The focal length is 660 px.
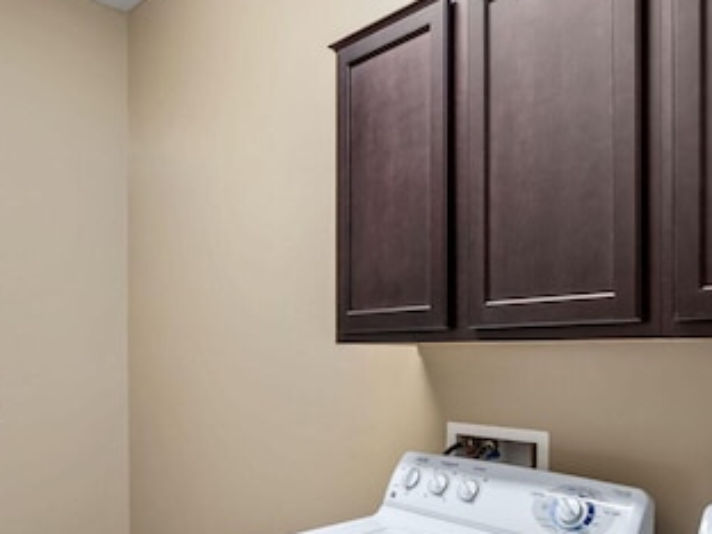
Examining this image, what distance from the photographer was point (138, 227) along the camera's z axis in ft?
10.4

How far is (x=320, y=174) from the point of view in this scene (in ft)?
7.13

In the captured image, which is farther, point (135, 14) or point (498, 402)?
point (135, 14)

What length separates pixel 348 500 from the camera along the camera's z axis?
1.96m

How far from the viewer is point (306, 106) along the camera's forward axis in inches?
89.0

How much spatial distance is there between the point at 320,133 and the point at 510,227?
42.7 inches

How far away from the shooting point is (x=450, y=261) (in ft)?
4.45

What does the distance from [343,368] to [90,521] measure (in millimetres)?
1709

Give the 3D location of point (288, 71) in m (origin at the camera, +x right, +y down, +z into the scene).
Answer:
(-0.22, -0.64, 2.36)

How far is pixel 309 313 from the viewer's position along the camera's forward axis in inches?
85.2

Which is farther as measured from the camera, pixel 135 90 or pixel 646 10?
pixel 135 90

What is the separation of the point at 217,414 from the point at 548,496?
1.55m

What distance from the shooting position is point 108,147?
323cm

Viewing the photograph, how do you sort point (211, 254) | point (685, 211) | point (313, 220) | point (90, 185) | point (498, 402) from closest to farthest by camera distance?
point (685, 211) < point (498, 402) < point (313, 220) < point (211, 254) < point (90, 185)

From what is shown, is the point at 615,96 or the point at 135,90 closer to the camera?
the point at 615,96

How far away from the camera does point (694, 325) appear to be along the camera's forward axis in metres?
0.96

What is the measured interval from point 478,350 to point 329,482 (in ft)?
2.34

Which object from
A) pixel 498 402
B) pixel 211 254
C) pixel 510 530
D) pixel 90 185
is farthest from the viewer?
pixel 90 185

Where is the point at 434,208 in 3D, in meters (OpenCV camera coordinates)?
(0.17, -0.11, 1.38)

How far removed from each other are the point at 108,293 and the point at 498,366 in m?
2.15

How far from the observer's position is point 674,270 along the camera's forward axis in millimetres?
992

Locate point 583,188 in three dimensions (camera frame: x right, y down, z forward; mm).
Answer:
(389, -130, 1128)

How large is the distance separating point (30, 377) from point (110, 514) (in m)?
0.72
